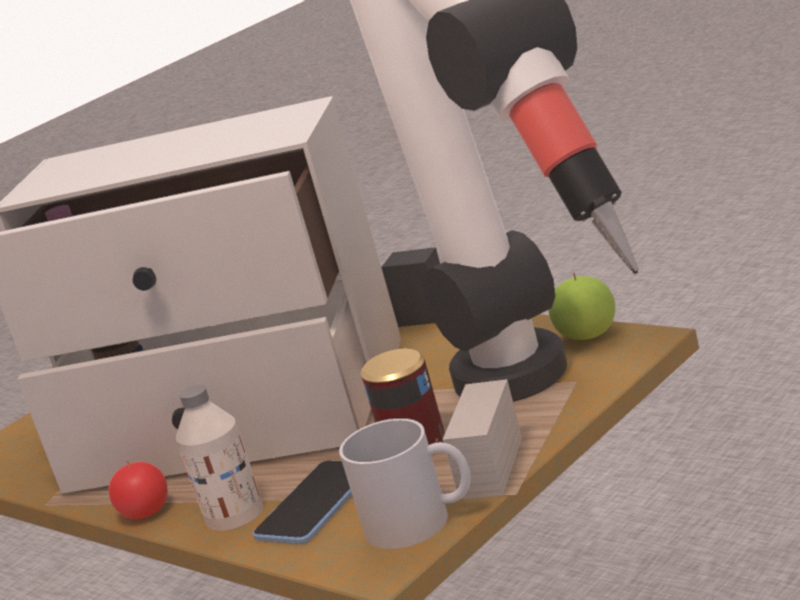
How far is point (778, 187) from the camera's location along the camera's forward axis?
12.713 feet

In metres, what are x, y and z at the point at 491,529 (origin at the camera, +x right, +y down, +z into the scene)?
(0.095, 0.238, 1.603)

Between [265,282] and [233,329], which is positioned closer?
[265,282]

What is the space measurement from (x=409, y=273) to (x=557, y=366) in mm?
318

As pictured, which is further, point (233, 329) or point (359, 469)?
point (233, 329)

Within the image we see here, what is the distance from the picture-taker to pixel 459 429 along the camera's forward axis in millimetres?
1619

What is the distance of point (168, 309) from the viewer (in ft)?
5.873

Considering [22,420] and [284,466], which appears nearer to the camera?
[284,466]

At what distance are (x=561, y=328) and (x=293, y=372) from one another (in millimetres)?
348

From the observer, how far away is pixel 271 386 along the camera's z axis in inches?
70.23

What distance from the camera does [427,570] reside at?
1.532 meters

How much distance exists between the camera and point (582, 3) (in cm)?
627.4

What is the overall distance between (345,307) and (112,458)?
0.333m

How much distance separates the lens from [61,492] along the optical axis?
74.07 inches

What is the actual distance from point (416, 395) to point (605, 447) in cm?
124.8

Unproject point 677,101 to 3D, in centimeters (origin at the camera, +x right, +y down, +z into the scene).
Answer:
(85.3, -61.0, 474.2)

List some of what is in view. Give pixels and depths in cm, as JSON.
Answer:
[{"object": "box", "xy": [409, 284], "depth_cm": 207.3}, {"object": "mug", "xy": [399, 482], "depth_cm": 155.0}]

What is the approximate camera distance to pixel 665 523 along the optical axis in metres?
2.605
